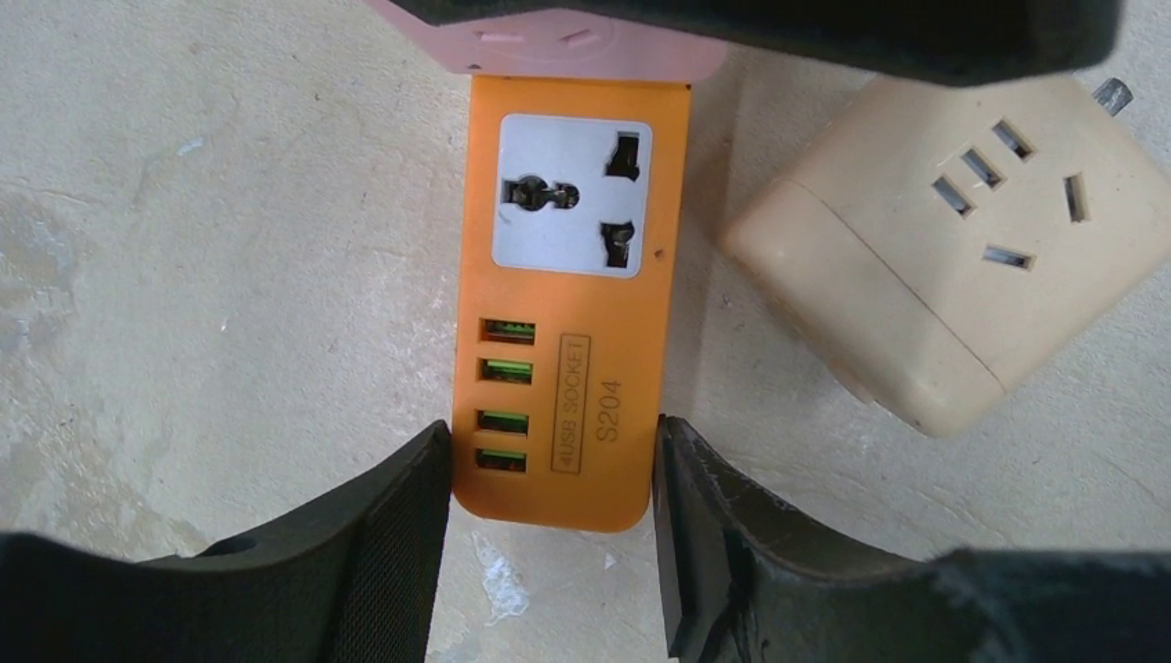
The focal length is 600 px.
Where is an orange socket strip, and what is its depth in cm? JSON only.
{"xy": [575, 141], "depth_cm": 12.9}
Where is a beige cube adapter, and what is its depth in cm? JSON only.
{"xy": [957, 228], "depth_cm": 9.9}
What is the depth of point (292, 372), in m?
0.179
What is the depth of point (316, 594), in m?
0.069
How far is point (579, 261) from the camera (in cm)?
13.2
